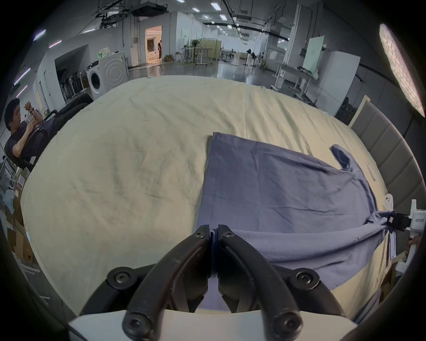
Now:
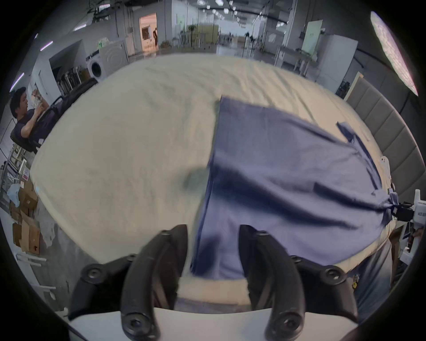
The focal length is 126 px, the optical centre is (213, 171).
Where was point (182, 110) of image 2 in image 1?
[145, 196]
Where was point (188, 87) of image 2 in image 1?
[161, 143]
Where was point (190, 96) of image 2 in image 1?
[160, 165]
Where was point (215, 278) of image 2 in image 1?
out of view
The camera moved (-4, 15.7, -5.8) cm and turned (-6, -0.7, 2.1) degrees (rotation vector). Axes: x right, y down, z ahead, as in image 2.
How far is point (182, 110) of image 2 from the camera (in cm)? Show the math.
Match in image 1: (145, 196)
Lens distortion: too large to triangulate
Estimated depth: about 24.8 cm
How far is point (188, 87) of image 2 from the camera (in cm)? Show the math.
Match in image 1: (161, 143)
Lens distortion: too large to triangulate
Estimated depth: about 30.7 cm
